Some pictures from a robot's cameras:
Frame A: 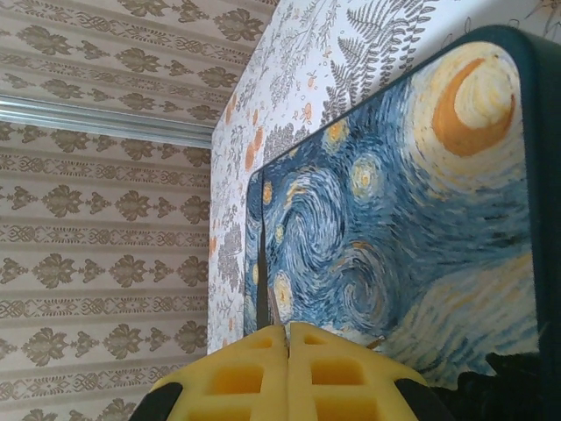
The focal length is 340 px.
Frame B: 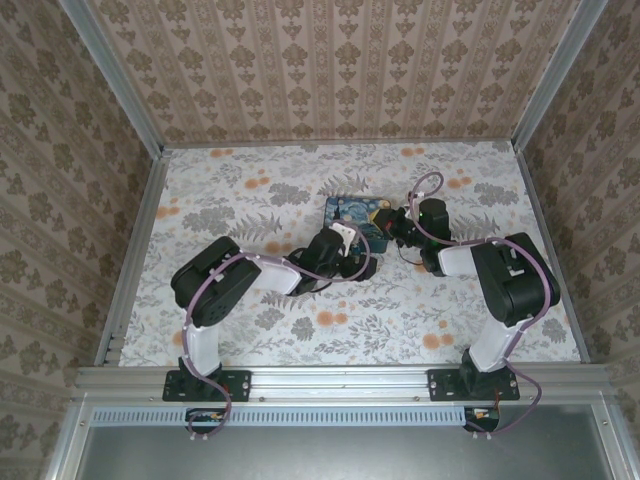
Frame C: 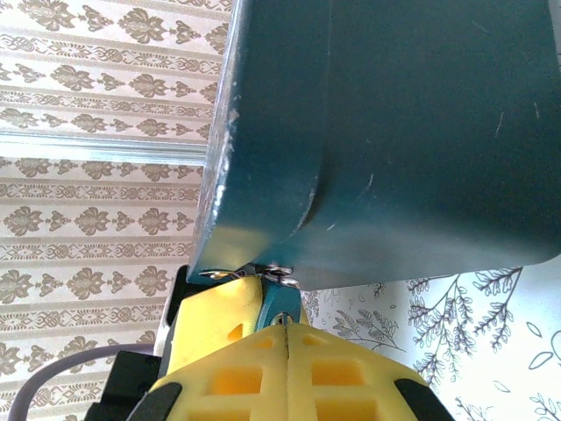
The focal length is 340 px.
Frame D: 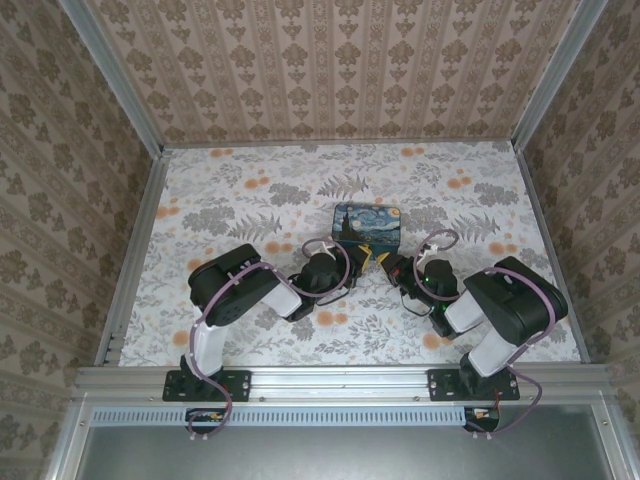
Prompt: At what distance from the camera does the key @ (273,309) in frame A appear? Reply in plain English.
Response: 16.4 cm from the camera.

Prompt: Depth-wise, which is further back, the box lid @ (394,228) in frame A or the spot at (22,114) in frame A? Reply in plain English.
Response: It would be the spot at (22,114) in frame A.

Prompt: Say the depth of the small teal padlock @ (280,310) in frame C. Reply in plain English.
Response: Estimated at 11.2 cm.

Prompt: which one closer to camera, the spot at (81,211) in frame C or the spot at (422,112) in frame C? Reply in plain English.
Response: The spot at (422,112) in frame C is closer to the camera.

